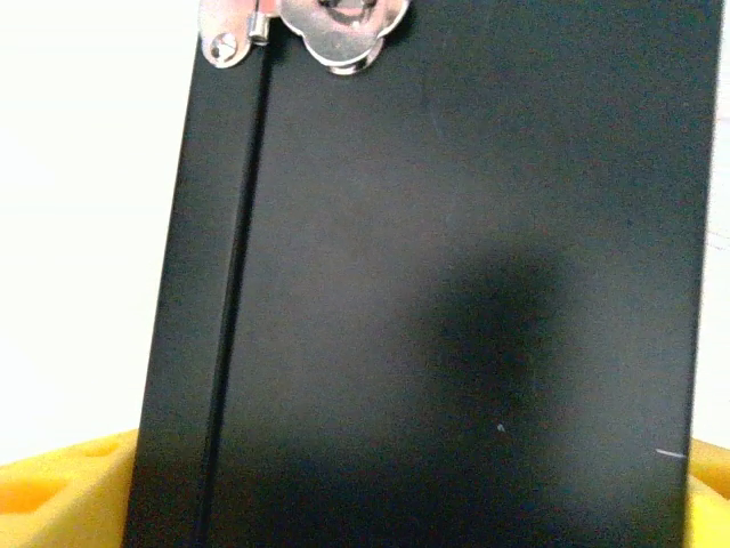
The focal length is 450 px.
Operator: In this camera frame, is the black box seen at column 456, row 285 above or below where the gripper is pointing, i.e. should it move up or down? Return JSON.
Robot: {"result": "up"}
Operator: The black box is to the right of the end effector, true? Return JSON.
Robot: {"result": true}
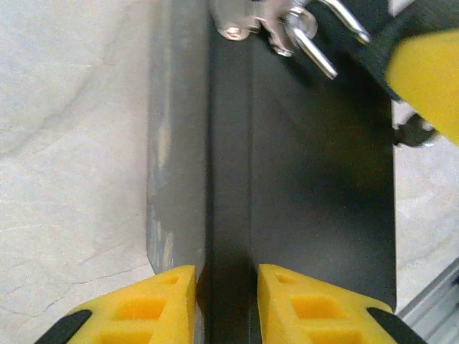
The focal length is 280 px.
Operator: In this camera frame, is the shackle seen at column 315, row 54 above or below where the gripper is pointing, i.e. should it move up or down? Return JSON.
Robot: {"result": "up"}
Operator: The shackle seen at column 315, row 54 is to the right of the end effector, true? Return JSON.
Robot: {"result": true}
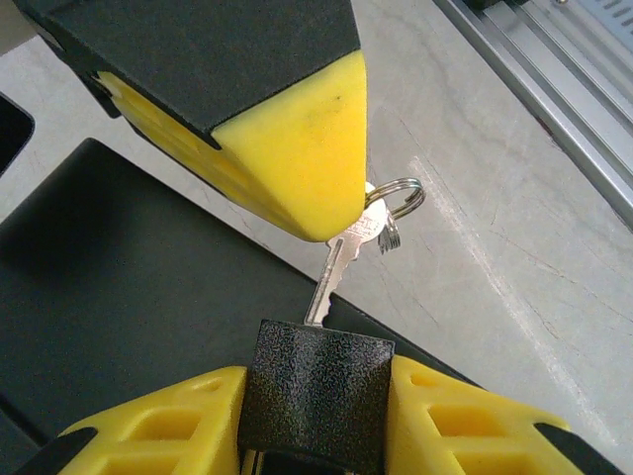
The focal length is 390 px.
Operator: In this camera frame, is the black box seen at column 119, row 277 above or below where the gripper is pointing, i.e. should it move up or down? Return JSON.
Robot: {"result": "up"}
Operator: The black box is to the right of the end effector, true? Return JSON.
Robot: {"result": false}
